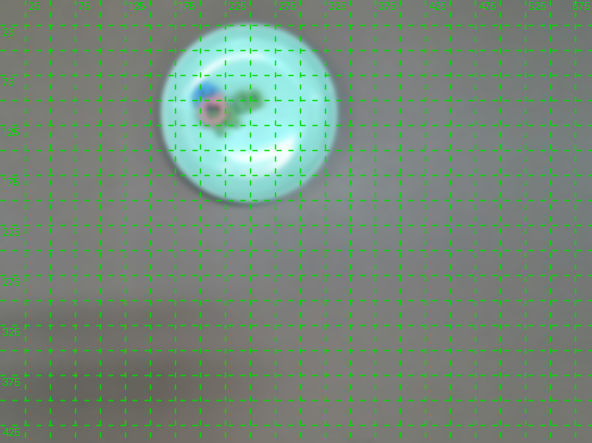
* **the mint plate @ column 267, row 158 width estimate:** 19.8 centimeters
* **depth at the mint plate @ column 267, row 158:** 60.1 centimeters
